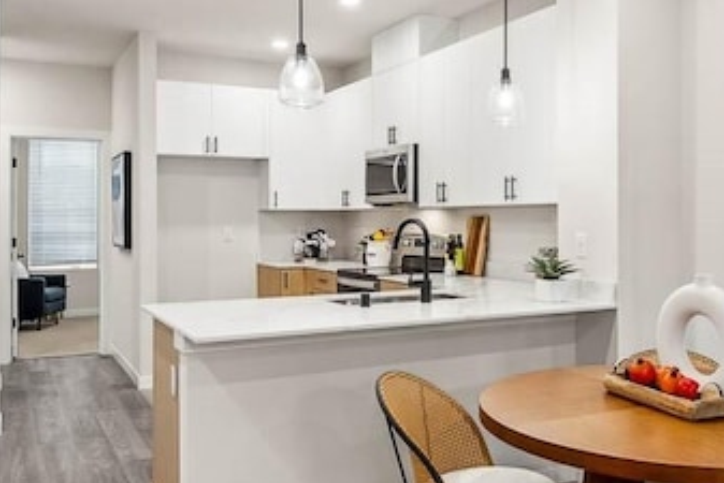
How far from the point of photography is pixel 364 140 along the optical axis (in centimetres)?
628

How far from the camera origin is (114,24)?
5947 mm

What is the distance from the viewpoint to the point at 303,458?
10.6 ft

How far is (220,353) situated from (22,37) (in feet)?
14.2

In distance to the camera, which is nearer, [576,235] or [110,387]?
[576,235]

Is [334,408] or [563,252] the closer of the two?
[334,408]

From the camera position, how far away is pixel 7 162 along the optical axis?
7.13m

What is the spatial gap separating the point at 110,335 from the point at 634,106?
5.52 m

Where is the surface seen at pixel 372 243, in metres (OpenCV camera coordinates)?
(0.09, 0.01, 5.99)

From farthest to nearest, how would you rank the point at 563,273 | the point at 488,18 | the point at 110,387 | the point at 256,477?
the point at 110,387, the point at 488,18, the point at 563,273, the point at 256,477

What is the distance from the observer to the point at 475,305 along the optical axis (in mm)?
3654

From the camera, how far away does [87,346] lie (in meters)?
8.10

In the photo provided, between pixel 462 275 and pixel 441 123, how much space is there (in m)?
1.09

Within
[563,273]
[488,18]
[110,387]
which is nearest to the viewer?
[563,273]

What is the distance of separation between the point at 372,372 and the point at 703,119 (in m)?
1.88

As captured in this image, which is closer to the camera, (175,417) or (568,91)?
(175,417)

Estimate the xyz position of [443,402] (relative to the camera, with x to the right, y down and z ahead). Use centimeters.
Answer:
(27, 52, 259)

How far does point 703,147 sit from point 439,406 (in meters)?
1.88

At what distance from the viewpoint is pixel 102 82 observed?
7417 millimetres

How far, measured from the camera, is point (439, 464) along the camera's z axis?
2.53 meters

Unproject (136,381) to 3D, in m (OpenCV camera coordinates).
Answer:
(-1.67, 1.04, 6.27)

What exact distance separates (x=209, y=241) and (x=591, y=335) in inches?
166

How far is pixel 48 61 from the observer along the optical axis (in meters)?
7.18
